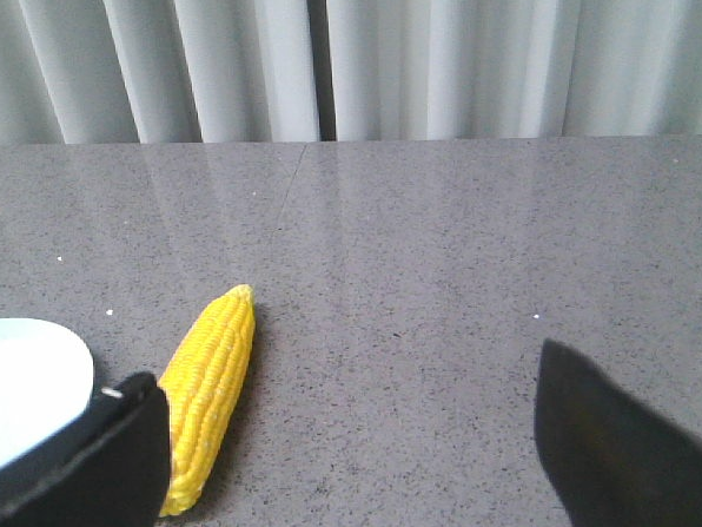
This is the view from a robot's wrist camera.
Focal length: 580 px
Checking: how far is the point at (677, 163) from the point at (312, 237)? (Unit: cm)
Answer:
40.9 cm
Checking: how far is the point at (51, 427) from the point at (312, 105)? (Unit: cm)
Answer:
49.1 cm
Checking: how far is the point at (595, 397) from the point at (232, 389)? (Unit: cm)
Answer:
28.6 cm
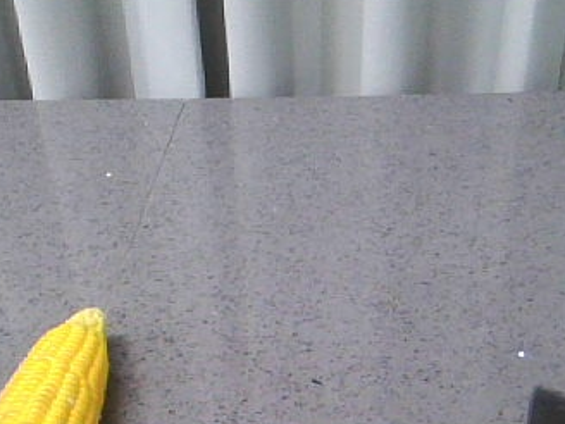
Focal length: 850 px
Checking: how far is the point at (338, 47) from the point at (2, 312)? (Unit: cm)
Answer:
38.2 cm
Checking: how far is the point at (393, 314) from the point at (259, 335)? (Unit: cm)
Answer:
7.6 cm
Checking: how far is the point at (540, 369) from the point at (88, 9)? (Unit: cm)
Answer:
50.3 cm
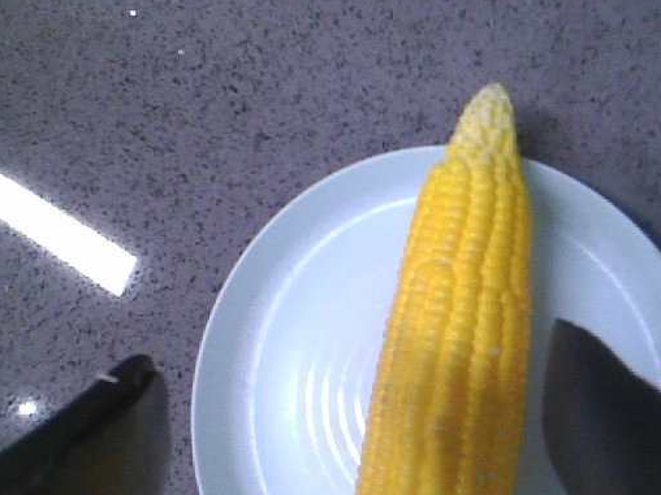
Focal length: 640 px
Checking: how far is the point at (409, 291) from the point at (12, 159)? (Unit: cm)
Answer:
25.9 cm
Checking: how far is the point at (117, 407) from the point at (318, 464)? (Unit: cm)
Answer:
15.9 cm
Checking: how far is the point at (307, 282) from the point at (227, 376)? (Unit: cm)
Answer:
4.8 cm
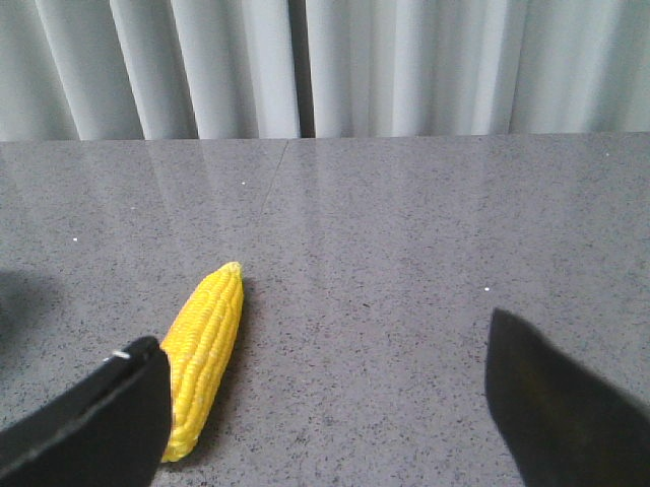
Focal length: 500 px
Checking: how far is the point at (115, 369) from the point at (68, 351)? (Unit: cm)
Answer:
34.9 cm
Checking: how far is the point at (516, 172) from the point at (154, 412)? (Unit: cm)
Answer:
58.4 cm
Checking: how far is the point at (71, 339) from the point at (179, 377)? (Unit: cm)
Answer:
15.0 cm
